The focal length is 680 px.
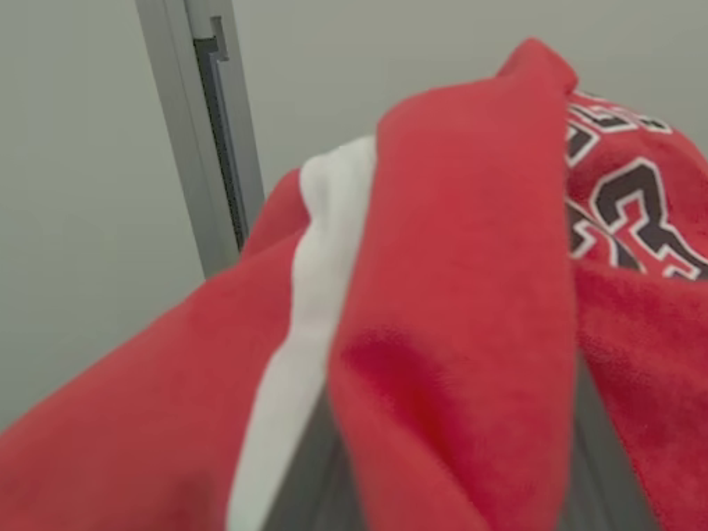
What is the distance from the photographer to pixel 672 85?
27.49 inches

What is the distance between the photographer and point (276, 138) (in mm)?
558

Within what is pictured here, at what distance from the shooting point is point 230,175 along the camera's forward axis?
1.819ft

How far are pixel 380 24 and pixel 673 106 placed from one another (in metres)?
0.38

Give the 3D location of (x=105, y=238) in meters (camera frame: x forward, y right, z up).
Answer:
(0.532, -0.179, 0.021)

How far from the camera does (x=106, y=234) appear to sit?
0.53 metres

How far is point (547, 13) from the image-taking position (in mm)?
595

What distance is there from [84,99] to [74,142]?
3.1cm

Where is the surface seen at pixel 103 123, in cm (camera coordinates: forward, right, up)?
(49.2, -17.0, 9.9)

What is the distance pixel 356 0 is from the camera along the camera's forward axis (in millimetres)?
528

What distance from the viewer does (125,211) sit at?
20.79 inches

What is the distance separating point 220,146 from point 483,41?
246 millimetres

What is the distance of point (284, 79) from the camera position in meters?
0.54

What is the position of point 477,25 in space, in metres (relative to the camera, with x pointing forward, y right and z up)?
(0.576, 0.107, 0.211)

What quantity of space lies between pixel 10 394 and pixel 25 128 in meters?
0.21

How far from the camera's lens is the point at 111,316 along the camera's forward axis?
0.56m
